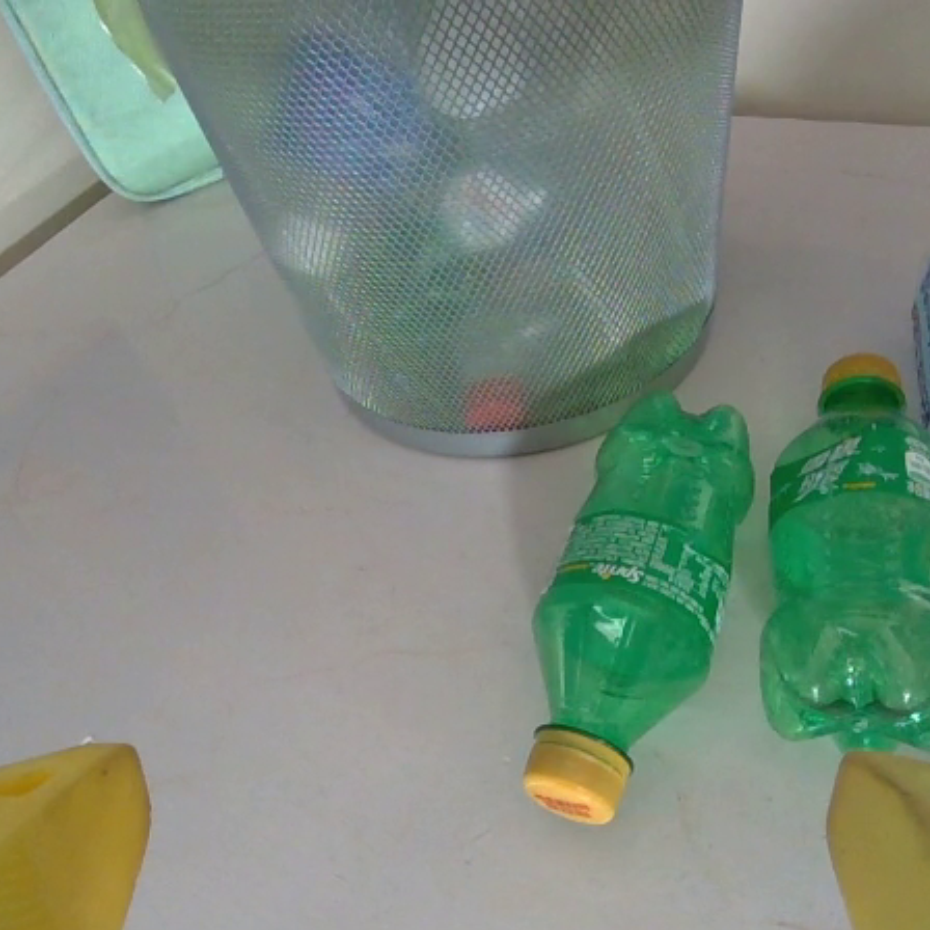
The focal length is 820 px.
Which way should the camera pan to push the green bottle at 627,617 further from the centre of the view, right or left?
=> Left
Assuming x increases rightward, does the green bottle at 627,617 have a smaller x-coordinate than the image's centre pixel?
=> No
